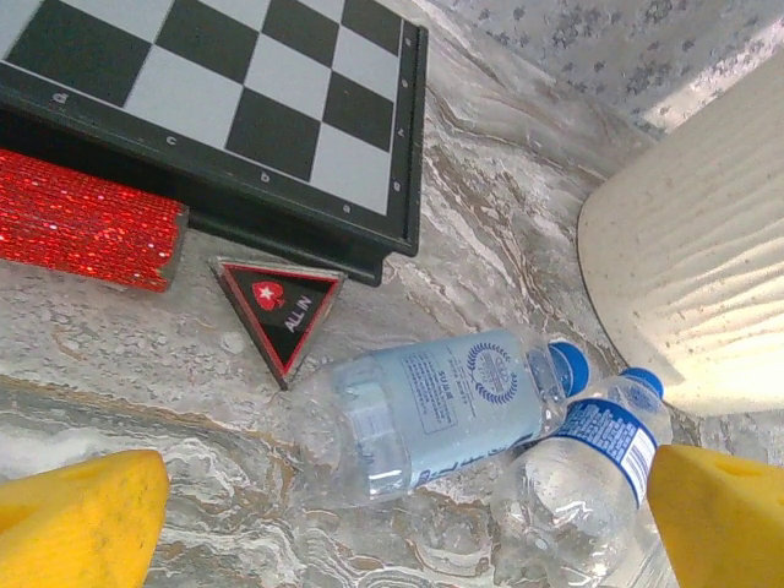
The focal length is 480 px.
**Question:** Suppose the image is cut in two down the middle and only the right piece is saved. Is the blue cap at pixel 570,361 in the saved piece?
A: no
B: yes
**Answer:** B

**Question:** For the blue cap at pixel 570,361 to be deleted by the crop, which half of the frame should be trimmed off, left or right?
A: left
B: right
**Answer:** B

**Question:** Towing the blue-labelled bottle at pixel 387,422 and the blue cap at pixel 570,361 away from the lens together, is the blue-labelled bottle at pixel 387,422 the trailing one?
A: yes
B: no
**Answer:** A

**Question:** With two side-by-side cameras at this spot, which would have the smaller pixel offset between views: the blue-labelled bottle at pixel 387,422 or the blue cap at pixel 570,361?
A: the blue-labelled bottle
B: the blue cap
**Answer:** B

